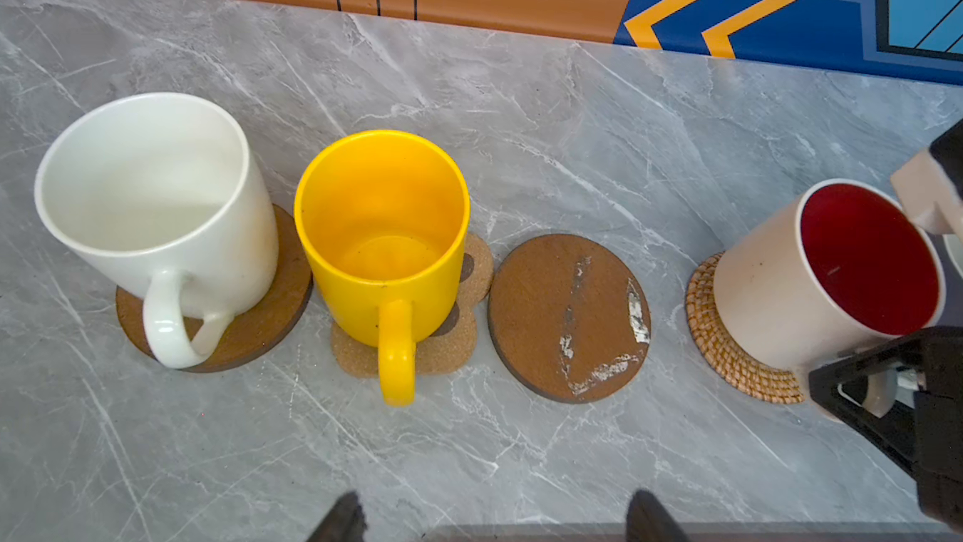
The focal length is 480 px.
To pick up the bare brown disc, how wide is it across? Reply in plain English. About 11.0cm across.
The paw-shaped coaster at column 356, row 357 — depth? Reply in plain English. It's roughly 28.9cm from the lens.
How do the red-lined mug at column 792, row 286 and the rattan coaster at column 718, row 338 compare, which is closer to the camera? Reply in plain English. The red-lined mug sits closer.
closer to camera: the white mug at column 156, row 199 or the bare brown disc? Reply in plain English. The white mug is closer to the camera.
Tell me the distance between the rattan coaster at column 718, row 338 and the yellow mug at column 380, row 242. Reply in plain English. About 23.6cm apart.
